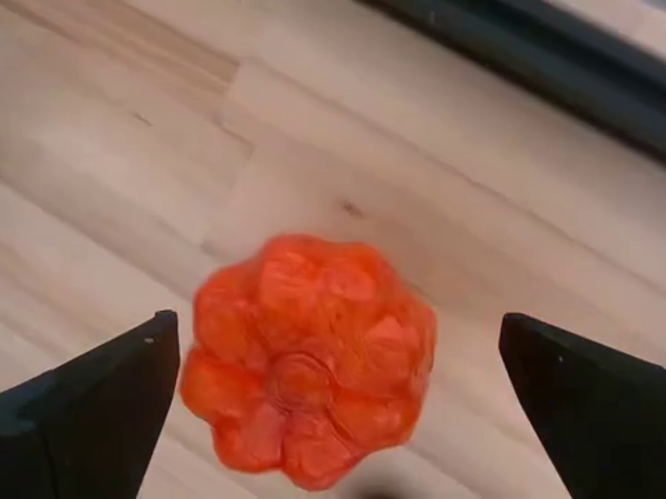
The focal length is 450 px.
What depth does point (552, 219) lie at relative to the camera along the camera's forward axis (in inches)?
6.32

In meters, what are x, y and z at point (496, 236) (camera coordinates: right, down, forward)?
(0.058, -0.005, 0.163)

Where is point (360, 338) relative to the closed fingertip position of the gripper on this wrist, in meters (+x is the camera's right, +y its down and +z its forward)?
(0.003, 0.004, 0.011)

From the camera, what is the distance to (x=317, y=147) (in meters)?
0.169

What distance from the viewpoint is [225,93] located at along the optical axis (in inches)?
6.76

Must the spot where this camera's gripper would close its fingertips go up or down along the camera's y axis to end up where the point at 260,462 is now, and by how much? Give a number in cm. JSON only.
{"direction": "down", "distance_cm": 4.1}

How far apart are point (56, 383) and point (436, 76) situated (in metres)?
0.148

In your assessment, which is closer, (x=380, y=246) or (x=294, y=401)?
(x=294, y=401)

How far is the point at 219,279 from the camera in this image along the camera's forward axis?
0.132m

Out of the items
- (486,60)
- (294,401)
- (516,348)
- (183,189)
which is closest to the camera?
(516,348)

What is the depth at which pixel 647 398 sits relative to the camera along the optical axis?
0.228 ft

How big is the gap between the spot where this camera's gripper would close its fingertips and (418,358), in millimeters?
26

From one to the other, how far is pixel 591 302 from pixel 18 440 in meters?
0.169

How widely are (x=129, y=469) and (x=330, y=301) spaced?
0.199ft

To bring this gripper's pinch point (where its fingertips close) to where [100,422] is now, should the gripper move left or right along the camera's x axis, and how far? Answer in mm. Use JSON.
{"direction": "left", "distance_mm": 41}

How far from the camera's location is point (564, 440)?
88 millimetres

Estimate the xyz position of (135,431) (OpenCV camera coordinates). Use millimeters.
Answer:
(-36, 34, 80)

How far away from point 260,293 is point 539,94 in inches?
4.56

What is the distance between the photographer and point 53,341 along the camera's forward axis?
0.629ft

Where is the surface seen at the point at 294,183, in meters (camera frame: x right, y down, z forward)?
(-0.015, -0.025, 0.171)

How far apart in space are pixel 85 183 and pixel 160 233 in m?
0.040

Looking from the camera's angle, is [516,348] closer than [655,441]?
No

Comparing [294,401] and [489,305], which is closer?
[294,401]

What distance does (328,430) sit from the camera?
0.407ft

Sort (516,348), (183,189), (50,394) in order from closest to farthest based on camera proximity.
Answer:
(50,394)
(516,348)
(183,189)

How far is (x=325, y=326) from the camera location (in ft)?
0.393
